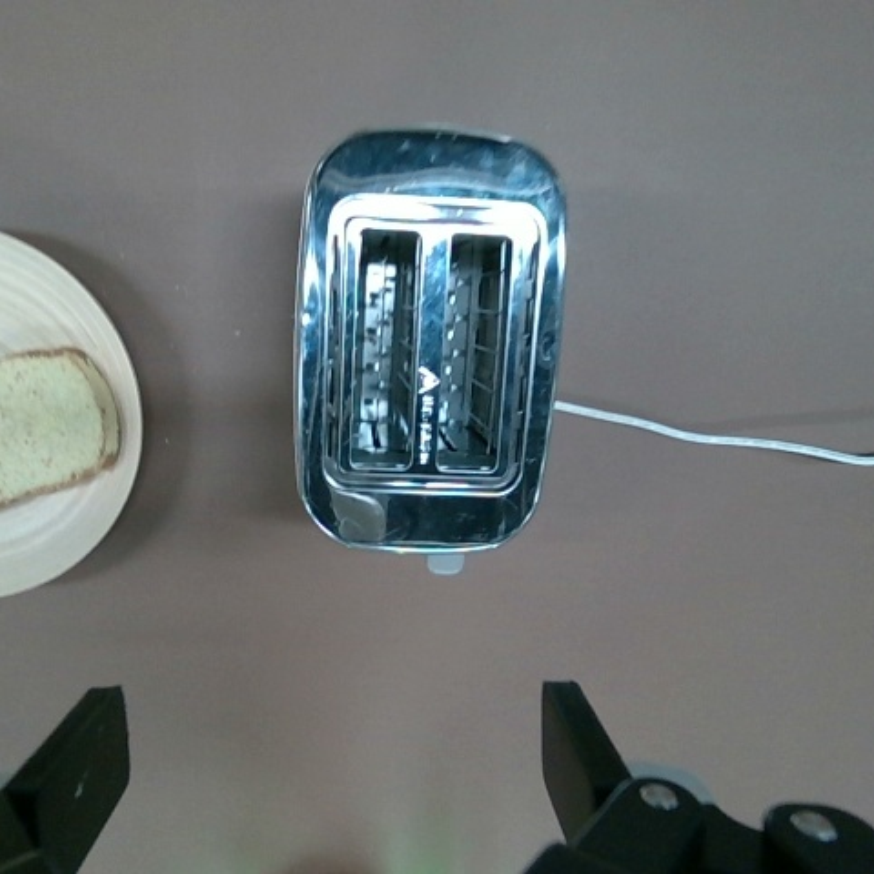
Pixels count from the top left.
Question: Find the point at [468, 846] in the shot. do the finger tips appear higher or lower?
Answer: In the shot, the finger tips appear higher than the point at [468, 846].

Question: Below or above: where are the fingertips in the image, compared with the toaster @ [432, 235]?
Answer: In the image, the fingertips are below the toaster @ [432, 235].

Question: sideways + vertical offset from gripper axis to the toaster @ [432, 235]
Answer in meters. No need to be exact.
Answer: Move 0.04 m to the right and 0.15 m up.

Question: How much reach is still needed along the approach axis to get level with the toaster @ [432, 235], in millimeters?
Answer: Looks like 253 mm.

